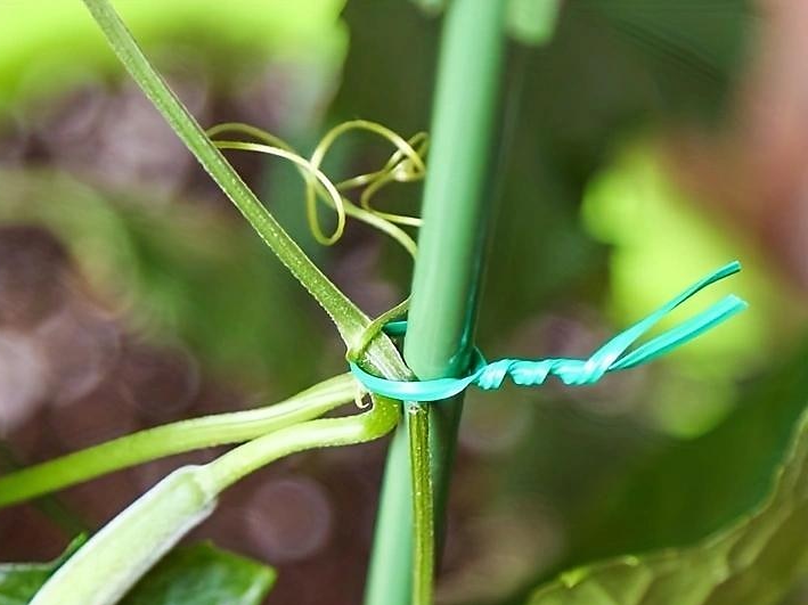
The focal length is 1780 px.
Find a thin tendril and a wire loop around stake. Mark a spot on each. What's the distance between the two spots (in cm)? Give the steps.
Thin tendril: pixel (337, 190), depth ≈ 33.4 cm
Wire loop around stake: pixel (568, 366), depth ≈ 29.2 cm
Difference across the image ≈ 5.2 cm
Depth difference = 33.4 − 29.2 = 4.2 cm
Total distance = √(difference across the image² + depth difference²) = √(5.2² + 4.2²) = 6.7 cm
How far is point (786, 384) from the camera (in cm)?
41.8
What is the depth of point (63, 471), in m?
0.33
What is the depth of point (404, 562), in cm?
34.3
